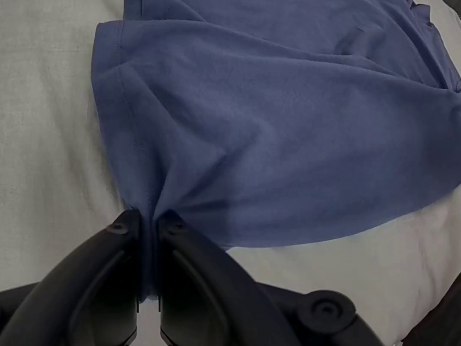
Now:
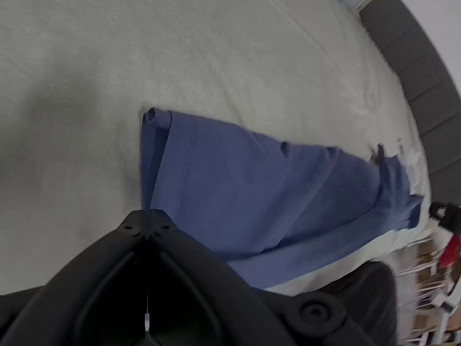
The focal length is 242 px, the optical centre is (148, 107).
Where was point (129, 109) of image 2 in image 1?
hidden
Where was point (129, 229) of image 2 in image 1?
on the gripper
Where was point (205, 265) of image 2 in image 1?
on the gripper
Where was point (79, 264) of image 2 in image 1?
on the gripper
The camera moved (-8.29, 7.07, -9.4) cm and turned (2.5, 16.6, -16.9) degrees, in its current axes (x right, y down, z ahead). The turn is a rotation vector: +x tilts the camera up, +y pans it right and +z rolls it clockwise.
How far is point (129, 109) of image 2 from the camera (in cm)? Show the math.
Match in image 1: hidden, so can't triangulate
Estimated depth: about 18.0 cm
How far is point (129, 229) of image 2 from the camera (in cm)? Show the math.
Match in image 1: it moves with the camera, so can't triangulate
Estimated depth: about 8.7 cm
